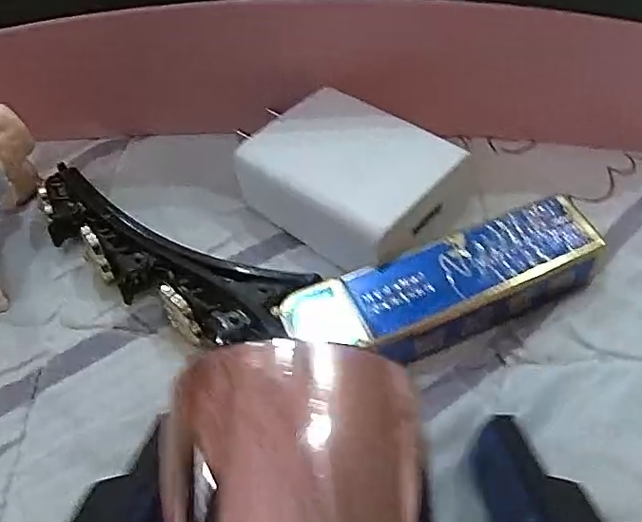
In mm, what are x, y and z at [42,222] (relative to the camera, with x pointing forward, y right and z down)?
(161, -83, -12)

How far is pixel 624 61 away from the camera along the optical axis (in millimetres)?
148

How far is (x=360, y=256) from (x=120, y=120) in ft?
0.316

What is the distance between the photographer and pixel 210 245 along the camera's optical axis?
153 mm

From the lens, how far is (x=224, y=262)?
0.456 ft

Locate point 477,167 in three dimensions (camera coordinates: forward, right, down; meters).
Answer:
(0.168, 0.046, -0.028)

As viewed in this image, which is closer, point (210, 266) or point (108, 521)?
point (108, 521)

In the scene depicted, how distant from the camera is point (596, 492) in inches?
4.14

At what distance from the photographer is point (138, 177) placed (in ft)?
0.561

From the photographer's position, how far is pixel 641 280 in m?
0.138

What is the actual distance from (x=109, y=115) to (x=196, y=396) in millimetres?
122

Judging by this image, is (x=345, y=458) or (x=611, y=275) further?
(x=611, y=275)

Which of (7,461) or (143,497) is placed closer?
(143,497)

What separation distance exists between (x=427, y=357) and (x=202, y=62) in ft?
0.339

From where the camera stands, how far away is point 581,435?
0.114m

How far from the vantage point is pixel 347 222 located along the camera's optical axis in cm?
13.4

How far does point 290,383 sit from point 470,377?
5.6 centimetres
